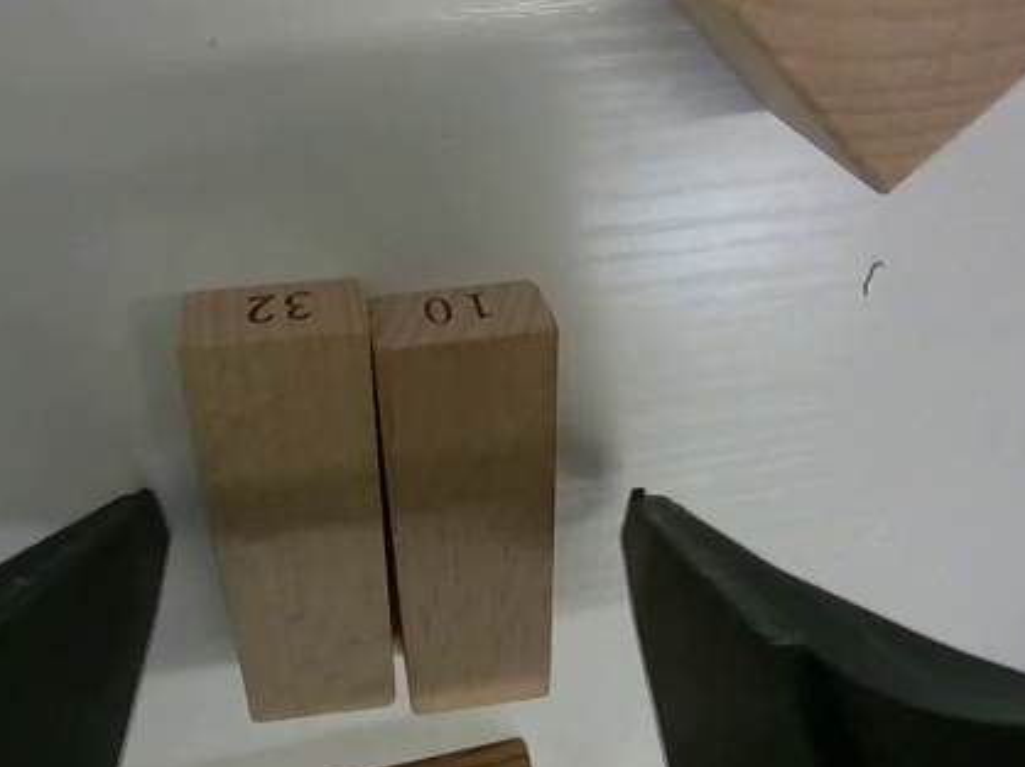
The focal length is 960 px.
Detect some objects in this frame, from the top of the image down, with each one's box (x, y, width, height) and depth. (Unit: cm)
1. rectangular wooden block: [179, 279, 216, 441], 12.5 cm
2. rectangular wooden block: [373, 282, 186, 431], 12.8 cm

